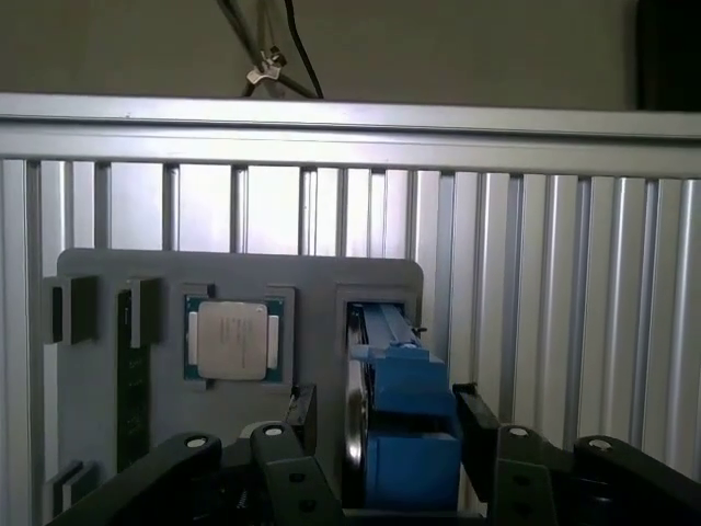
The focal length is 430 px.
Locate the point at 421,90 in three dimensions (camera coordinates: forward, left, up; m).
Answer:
(1.039, -0.167, 0.426)

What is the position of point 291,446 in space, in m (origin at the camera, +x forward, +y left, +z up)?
(0.093, 0.013, -0.040)

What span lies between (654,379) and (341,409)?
0.188m

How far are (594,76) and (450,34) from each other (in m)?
0.369

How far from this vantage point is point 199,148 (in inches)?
9.63

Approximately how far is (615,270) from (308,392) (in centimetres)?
20.8

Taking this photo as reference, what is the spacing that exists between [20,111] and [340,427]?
256 mm

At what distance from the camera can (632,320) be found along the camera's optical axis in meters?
0.252

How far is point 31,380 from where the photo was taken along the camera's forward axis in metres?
0.250

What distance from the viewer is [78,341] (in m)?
0.226

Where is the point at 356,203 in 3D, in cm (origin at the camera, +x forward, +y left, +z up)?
(24.8, -0.2, 3.6)

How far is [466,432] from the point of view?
11.7cm

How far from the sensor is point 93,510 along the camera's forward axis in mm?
72

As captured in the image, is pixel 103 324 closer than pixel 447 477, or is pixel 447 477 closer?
pixel 447 477

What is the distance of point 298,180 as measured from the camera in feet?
0.808

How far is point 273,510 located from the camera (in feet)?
0.232

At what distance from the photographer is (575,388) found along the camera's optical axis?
25.4cm

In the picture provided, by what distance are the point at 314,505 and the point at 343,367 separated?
6.70 inches

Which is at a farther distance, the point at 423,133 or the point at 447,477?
the point at 423,133

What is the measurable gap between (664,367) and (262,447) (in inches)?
10.35
